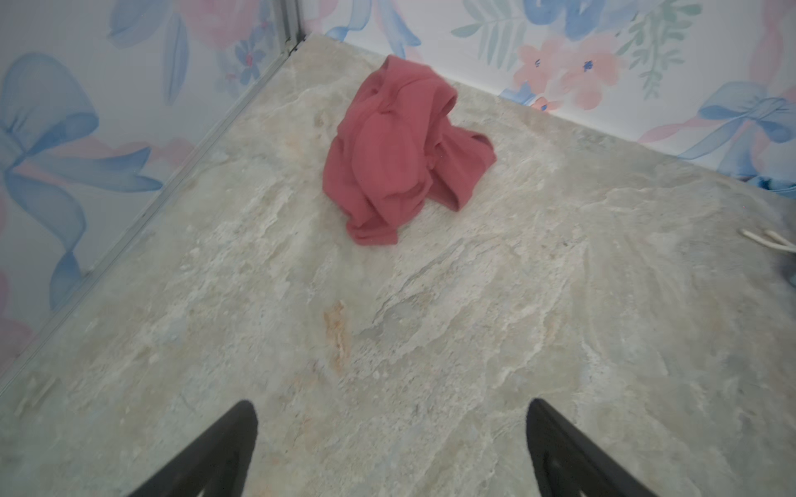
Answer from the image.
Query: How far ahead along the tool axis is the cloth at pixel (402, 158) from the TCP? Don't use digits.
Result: One hundred eighty-two millimetres
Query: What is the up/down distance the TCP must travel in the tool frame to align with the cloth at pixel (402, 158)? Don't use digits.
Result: Up: fifty-one millimetres
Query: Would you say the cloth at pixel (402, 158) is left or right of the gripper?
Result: Right
